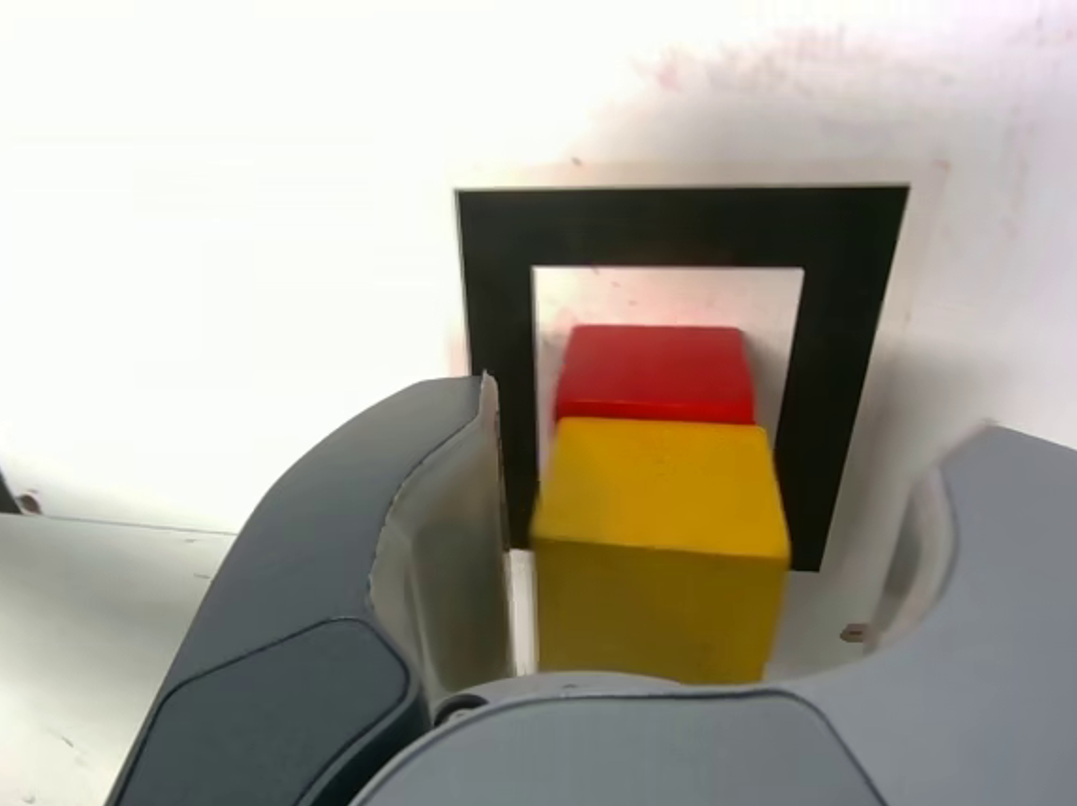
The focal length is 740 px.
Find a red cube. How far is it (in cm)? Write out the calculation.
Position in the image: (685, 374)
Opposite edges: (563, 373), (749, 375)
Size in pixels = sqrt((749 - 563)^2 + (375 - 373)^2) = 186 px
Physical size: about 3.9 cm
Distance = focal length * physical size / size in pixels = 740 * 3.9 / 186 = 15.5 cm
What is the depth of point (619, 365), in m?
0.161
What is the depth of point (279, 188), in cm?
17.8
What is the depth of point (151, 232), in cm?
19.1
